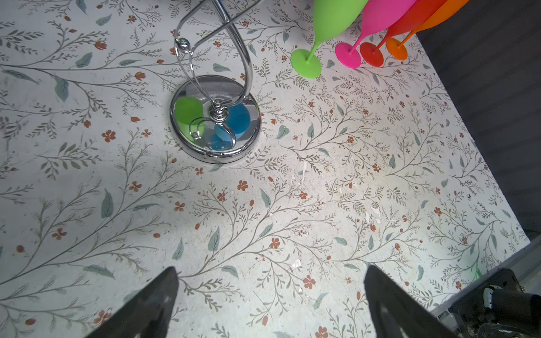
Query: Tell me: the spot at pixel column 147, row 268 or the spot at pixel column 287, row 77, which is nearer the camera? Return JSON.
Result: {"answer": "spot at pixel column 147, row 268"}
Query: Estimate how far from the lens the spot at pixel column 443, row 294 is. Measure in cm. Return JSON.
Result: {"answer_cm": 34.6}
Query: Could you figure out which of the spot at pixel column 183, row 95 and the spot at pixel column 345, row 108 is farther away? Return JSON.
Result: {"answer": "spot at pixel column 345, row 108"}
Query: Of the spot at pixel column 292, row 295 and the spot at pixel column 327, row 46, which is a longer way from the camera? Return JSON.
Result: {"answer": "spot at pixel column 327, row 46"}
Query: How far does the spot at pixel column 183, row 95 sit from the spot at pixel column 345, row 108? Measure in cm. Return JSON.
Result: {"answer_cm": 32.4}
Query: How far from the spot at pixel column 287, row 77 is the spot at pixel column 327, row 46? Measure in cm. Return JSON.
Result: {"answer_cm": 16.0}
